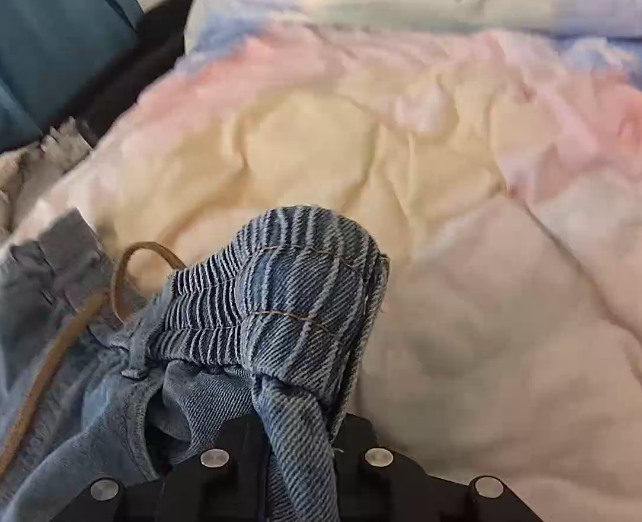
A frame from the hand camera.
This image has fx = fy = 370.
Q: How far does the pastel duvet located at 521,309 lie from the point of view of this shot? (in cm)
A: 15.2 cm
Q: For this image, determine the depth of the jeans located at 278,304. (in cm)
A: 9.0 cm
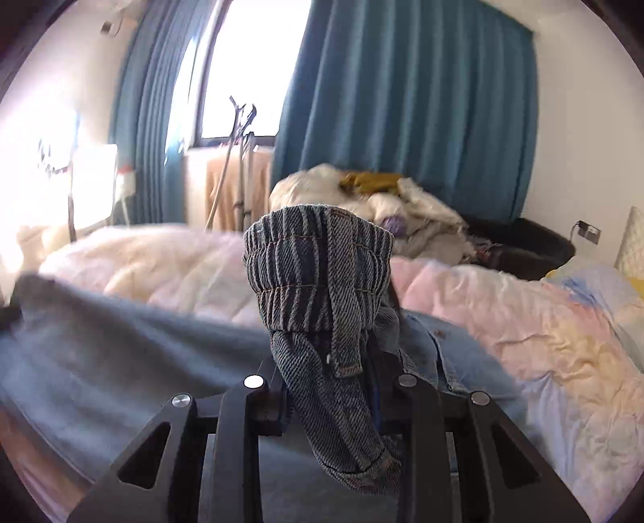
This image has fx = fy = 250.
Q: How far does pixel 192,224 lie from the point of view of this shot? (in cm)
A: 146.9 cm
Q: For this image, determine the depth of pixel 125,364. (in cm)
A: 18.0 cm
